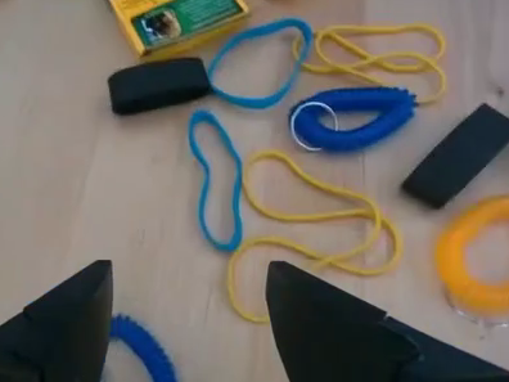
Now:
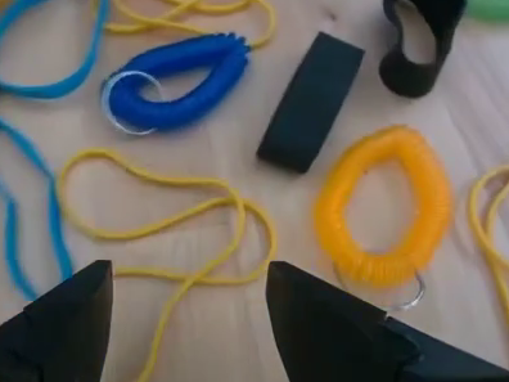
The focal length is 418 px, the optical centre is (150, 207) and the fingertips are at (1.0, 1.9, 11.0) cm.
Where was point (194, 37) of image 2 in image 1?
[373, 87]
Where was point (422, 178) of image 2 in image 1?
out of view
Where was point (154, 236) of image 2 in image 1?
[304, 223]
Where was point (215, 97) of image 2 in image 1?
[378, 135]
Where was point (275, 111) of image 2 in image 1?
[425, 158]
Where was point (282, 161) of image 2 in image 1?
[421, 196]
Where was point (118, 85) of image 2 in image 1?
[304, 110]
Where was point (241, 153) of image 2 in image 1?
[388, 182]
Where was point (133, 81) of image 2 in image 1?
[315, 110]
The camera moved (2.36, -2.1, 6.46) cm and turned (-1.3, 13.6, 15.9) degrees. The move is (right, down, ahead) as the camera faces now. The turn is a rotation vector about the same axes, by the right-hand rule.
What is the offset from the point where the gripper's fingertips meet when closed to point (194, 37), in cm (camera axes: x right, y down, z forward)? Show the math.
Same point in image 1: (373, 87)
Lens distortion: small, but there's too little parallax to triangulate reliably
Estimated depth ≈ 16.8 cm
Right of the camera = (x - centre x) × depth / focal length = (194 - 150) × 16.8 / 418 = 1.8 cm
Down from the camera = (y - centre y) × depth / focal length = (37 - 207) × 16.8 / 418 = -6.8 cm
Offset = (right, down, depth) - fingertips = (1.8, -6.8, 16.8) - (1.0, 1.9, 11.0) = (0.8, -8.7, 5.8) cm
Between the fingers? no
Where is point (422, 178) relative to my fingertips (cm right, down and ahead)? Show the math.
Same point in image 1: out of view, so can't triangulate
Estimated depth ≈ 14.7 cm
Right of the camera = (x - centre x) × depth / focal length = (422 - 150) × 14.7 / 418 = 9.6 cm
Down from the camera = (y - centre y) × depth / focal length = (178 - 207) × 14.7 / 418 = -1.0 cm
Offset = (right, down, depth) - fingertips = (9.6, -1.0, 14.7) - (1.0, 1.9, 11.0) = (8.6, -2.9, 3.7) cm
Between the fingers? no
